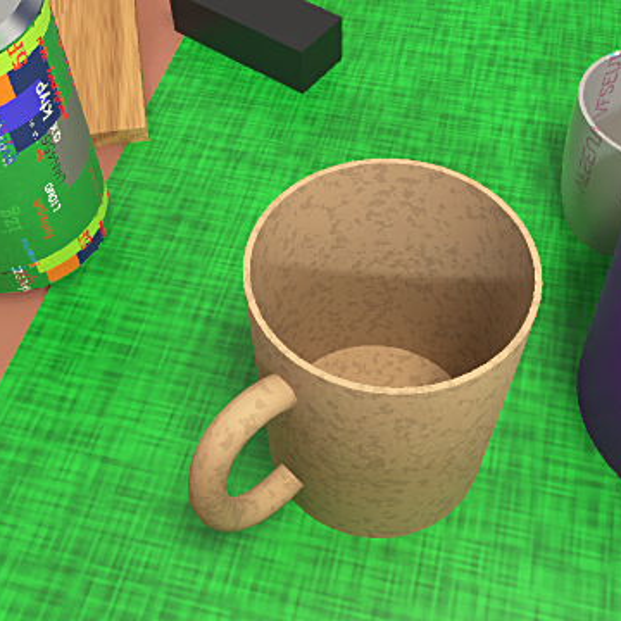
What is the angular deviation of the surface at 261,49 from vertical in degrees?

0

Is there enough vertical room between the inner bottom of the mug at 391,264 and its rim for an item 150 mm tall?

No.

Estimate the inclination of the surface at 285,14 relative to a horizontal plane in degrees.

0

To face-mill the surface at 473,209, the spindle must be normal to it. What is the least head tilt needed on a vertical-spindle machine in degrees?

90

